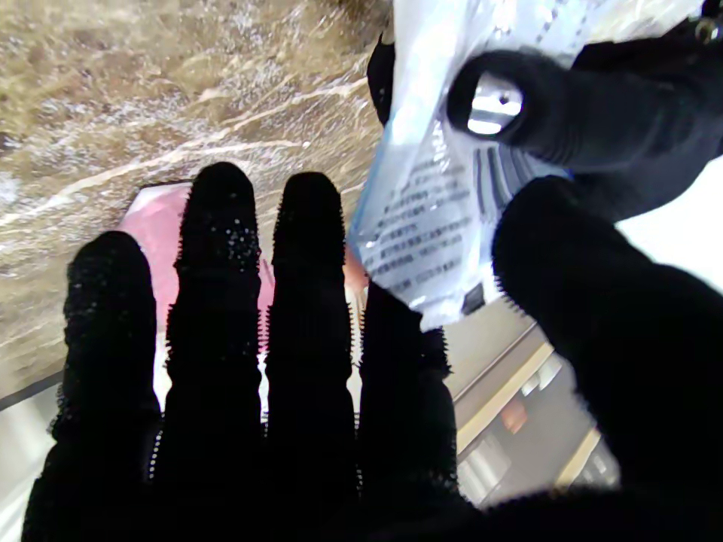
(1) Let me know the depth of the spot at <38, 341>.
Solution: 0.30 m
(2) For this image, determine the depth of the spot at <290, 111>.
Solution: 0.21 m
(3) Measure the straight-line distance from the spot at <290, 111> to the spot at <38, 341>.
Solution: 0.28 m
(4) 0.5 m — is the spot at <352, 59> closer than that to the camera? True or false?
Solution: True
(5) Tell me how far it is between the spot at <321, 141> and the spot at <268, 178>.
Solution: 0.04 m
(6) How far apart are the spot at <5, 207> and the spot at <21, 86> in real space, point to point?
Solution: 0.06 m
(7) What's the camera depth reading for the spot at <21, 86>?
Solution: 0.11 m
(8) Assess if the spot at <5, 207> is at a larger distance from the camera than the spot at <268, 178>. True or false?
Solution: False
